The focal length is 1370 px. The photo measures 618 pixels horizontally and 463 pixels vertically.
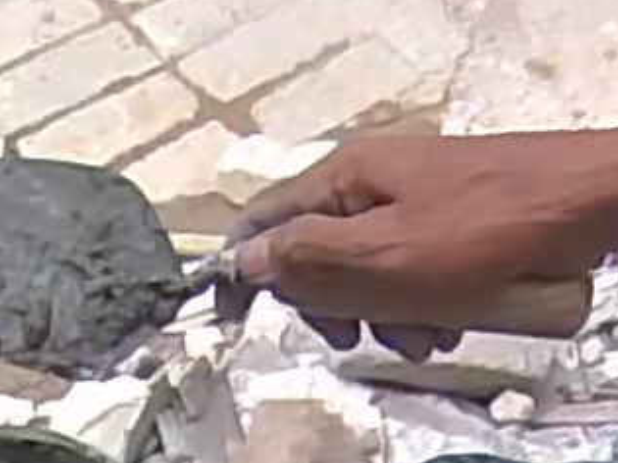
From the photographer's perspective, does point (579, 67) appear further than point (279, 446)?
Yes

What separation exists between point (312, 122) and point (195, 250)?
0.678 ft

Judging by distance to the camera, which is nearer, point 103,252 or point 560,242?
point 560,242

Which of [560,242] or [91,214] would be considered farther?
[91,214]

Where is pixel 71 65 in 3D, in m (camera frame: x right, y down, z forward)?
(-0.254, -0.177, 1.461)

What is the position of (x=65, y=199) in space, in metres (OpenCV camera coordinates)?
(-0.100, -0.013, 0.564)

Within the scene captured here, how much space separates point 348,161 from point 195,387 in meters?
0.548

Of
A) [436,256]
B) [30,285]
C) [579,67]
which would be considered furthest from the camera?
[579,67]

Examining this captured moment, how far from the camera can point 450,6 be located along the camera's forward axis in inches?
59.59

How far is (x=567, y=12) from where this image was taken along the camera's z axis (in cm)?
148.2

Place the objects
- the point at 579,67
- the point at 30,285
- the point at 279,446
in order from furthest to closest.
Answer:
1. the point at 579,67
2. the point at 279,446
3. the point at 30,285

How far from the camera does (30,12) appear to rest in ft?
4.966

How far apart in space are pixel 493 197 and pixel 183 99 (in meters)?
0.985

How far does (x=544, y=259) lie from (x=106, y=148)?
0.961 metres

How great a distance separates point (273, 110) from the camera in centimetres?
140.8

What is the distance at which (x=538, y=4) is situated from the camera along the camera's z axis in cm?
149.3

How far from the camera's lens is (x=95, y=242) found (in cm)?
56.0

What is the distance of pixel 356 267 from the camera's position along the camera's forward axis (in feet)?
1.614

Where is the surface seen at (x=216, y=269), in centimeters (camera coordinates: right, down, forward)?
(-3.6, 1.5, 53.5)

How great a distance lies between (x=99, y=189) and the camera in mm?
568

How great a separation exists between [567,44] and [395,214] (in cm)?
101.7

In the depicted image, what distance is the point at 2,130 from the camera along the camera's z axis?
1.394 meters
